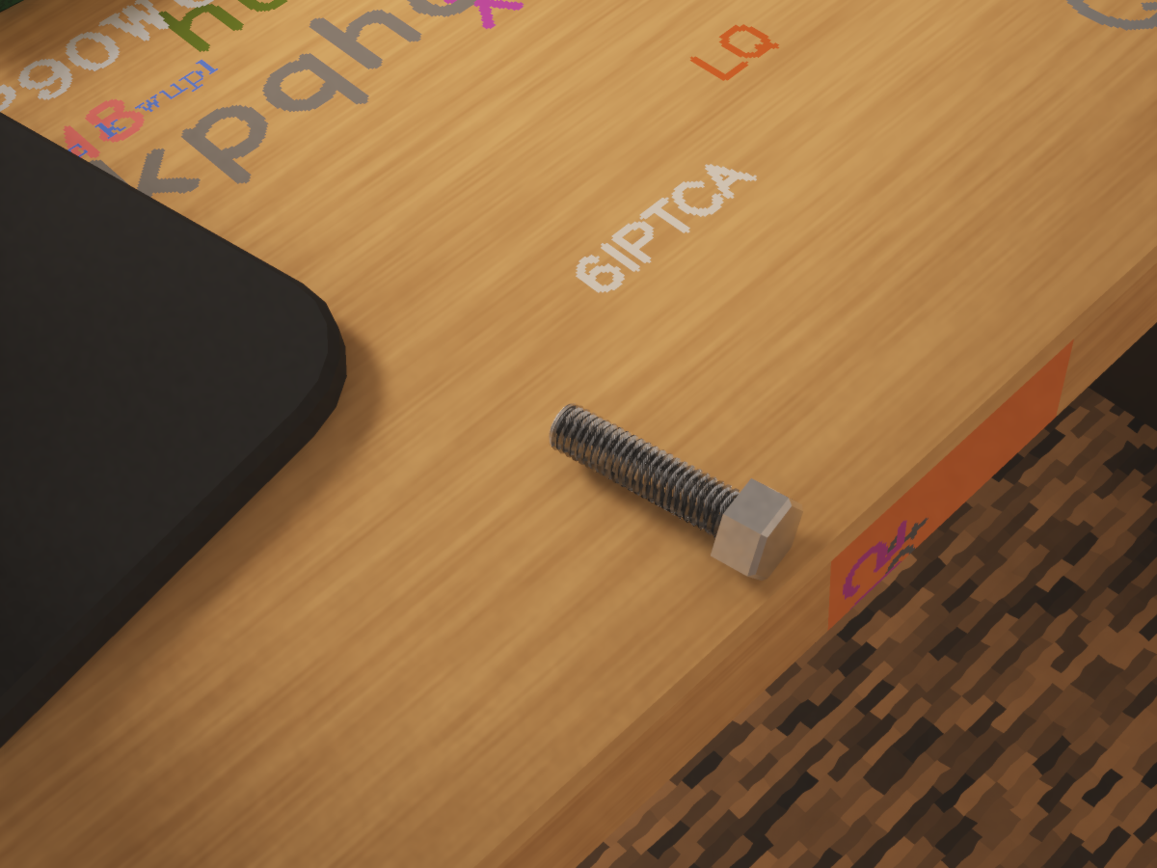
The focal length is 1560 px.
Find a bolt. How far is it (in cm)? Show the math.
Location: (685, 492)
Edges: (551, 423), (790, 548)
Size in pixels = √((790 - 551)² + (548 - 423)²) = 270 px
Physical size ≈ 5.0 cm
Distance from the camera = focal length × physical size / size in pixels = 1560 × 5.0 / 270 = 28.9 cm
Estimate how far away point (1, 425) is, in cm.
31.0
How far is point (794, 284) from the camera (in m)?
0.323
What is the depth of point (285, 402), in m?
0.306
